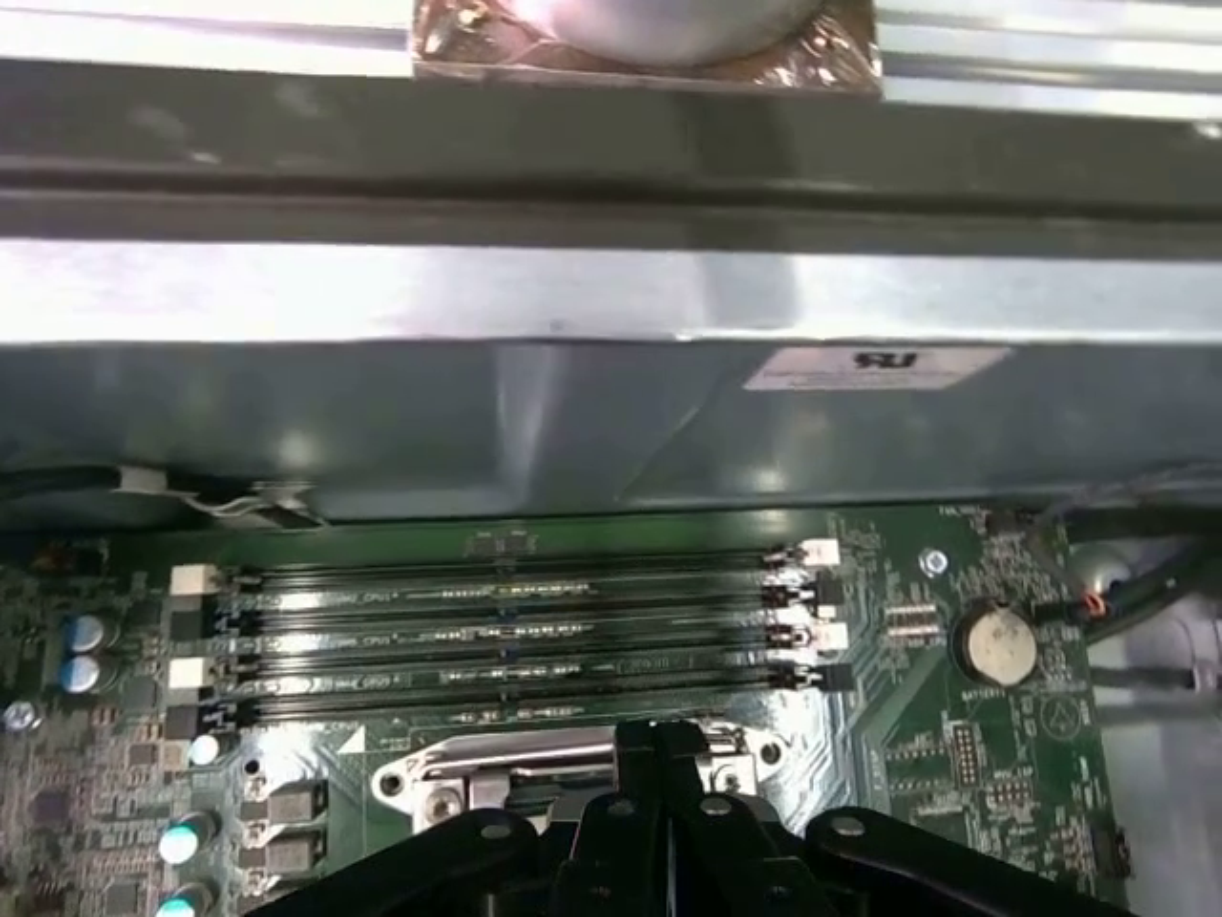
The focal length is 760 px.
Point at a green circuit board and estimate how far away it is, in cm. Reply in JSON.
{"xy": [990, 765], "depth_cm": 20.1}
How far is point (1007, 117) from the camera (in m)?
0.06
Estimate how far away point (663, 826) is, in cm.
11.1
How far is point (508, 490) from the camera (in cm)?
16.5
